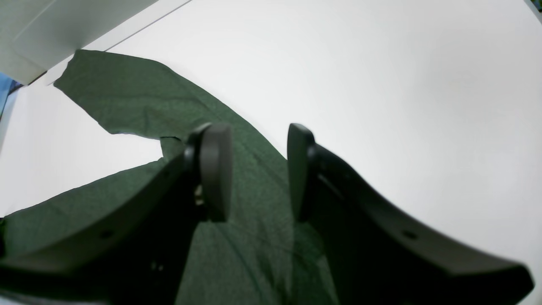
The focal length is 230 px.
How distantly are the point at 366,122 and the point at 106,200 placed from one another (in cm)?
33.1

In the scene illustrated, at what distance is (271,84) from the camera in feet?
0.914

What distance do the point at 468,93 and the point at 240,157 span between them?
0.217 meters

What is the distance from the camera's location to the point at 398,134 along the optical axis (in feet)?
0.681

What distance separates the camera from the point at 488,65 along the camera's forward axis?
8.01 inches

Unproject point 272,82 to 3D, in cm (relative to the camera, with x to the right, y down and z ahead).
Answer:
(0.2, -8.5, 27.9)

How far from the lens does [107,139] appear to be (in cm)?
35.0

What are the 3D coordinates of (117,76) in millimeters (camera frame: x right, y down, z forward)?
(-264, -132, 397)

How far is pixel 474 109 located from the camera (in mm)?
194

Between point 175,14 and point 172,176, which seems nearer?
point 172,176

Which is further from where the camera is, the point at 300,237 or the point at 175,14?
the point at 175,14

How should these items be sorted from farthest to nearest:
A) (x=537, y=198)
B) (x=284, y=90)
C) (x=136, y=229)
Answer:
(x=284, y=90), (x=537, y=198), (x=136, y=229)

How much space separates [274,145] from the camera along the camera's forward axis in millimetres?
245

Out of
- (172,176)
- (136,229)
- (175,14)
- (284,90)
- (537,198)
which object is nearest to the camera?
(136,229)

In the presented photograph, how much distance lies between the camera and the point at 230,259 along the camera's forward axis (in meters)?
0.215

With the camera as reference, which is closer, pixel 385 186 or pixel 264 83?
pixel 385 186

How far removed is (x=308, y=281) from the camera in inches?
7.28

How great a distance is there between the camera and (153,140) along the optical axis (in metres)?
0.314

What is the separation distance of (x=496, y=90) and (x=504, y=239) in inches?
4.78

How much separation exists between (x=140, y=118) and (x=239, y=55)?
0.552ft

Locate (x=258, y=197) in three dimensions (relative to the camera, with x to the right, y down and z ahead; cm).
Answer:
(-1.1, 4.3, 22.5)

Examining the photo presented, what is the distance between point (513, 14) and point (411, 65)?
3.99 inches

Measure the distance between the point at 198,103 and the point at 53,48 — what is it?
45.3cm
